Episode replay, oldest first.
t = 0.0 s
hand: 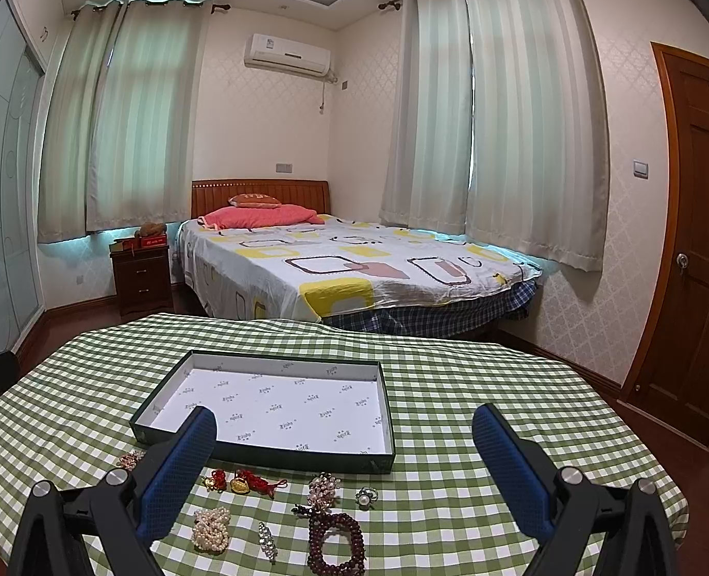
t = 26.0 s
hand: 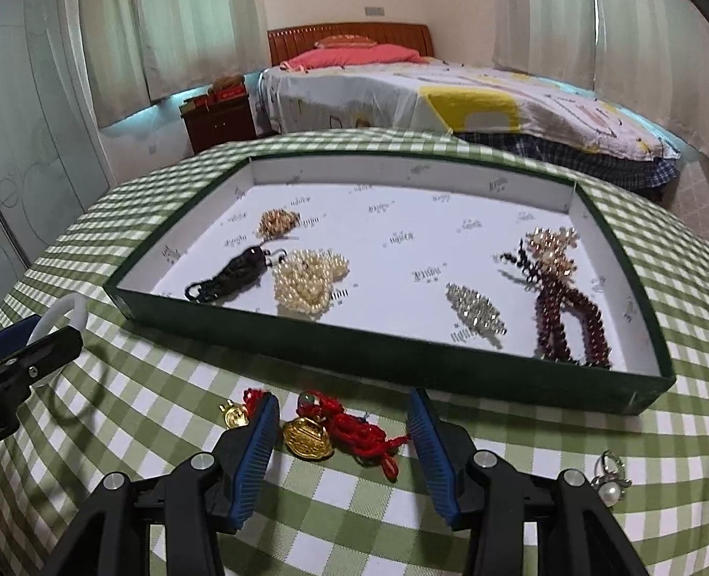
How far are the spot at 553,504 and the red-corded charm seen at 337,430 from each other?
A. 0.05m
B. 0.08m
B
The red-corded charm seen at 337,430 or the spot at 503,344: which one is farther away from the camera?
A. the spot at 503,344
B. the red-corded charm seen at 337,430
A
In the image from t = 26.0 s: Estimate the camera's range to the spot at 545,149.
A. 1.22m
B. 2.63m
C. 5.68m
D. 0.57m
D
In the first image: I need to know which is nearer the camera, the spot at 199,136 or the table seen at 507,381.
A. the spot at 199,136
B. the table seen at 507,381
B
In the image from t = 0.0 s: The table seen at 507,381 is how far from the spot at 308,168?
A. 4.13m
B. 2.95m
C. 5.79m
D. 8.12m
B
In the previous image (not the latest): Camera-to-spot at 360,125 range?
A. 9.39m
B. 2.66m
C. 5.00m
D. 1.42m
B
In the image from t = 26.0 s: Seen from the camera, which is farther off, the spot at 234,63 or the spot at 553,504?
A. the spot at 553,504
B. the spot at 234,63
B
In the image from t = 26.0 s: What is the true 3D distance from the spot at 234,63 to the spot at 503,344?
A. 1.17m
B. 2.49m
B
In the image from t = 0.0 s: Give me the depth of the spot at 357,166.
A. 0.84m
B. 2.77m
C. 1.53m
B
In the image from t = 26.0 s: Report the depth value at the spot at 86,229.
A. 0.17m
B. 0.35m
B
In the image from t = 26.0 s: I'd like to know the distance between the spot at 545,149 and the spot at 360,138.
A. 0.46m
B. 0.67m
A
